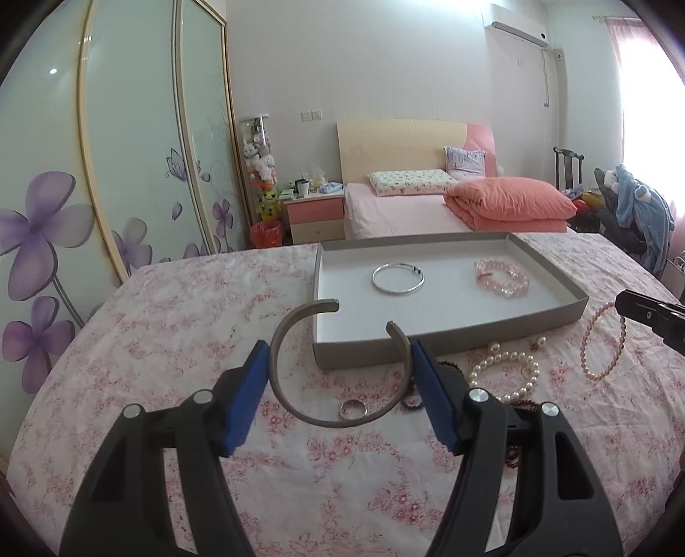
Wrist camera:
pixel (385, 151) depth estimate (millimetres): 2040
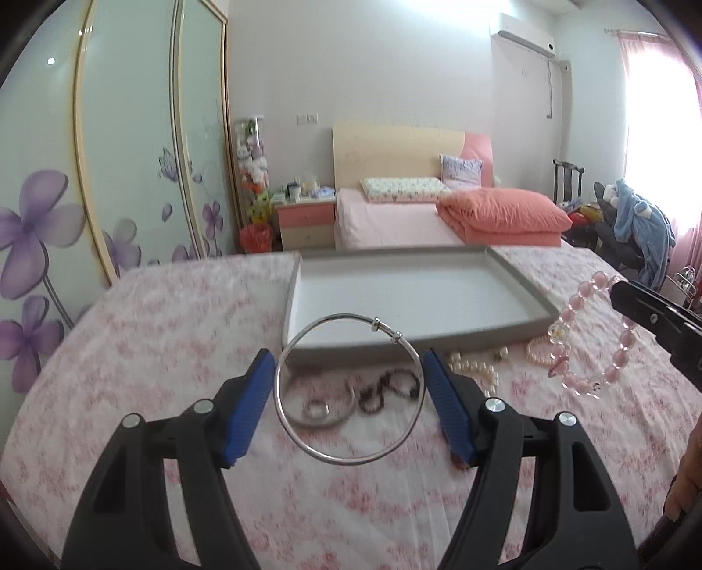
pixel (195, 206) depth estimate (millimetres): 1400
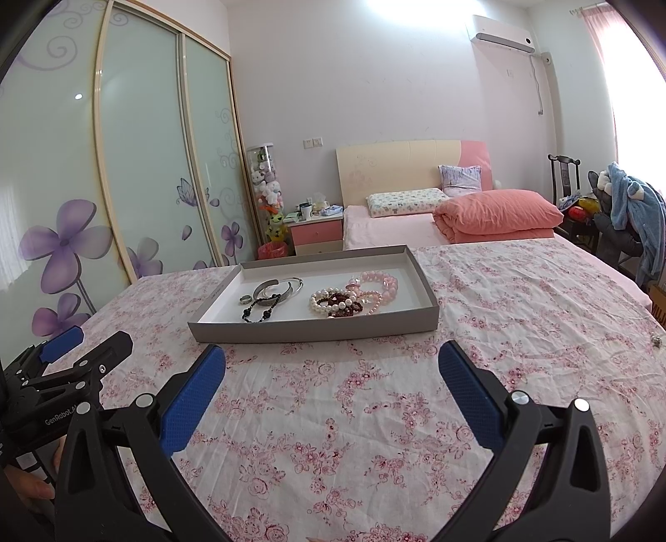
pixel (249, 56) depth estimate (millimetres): 1791
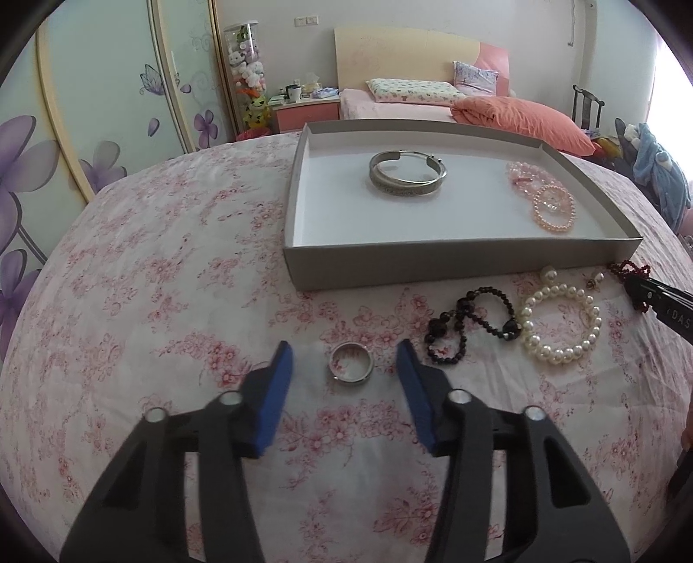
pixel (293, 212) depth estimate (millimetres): 160
